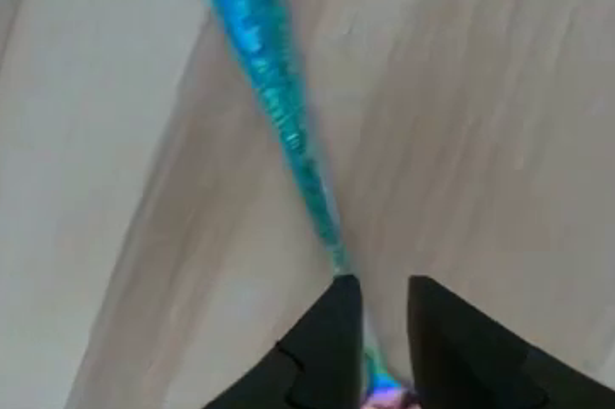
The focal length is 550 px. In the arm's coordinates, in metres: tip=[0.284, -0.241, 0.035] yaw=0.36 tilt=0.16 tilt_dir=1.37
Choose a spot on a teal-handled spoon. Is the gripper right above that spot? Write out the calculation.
Teal-handled spoon: at (274, 87)
Spot straight below the gripper: (362, 247)
Gap right in the picture ≈ -0.023 m
Gap up in the picture ≈ 0.043 m
Picture right, in the arm's axes = (cos(yaw), sin(yaw)) = (cos(0.36), sin(0.36)) = (0.936, 0.352)
Picture up, in the arm's axes = (-sin(yaw), cos(yaw)) = (-0.352, 0.936)
Move = gap right × picture right + gap up × picture up = -0.023 × (0.936, 0.352) + 0.043 × (-0.352, 0.936) = (-0.037, 0.032) m
Goal = tip + move = (0.284, -0.241) + (-0.037, 0.032) = (0.247, -0.209) m
Length of the move = √((-0.037)² + 0.032²) = 0.049 m
Lined up (within 0.02 m)? 0.049 ≥ 0.02, so no
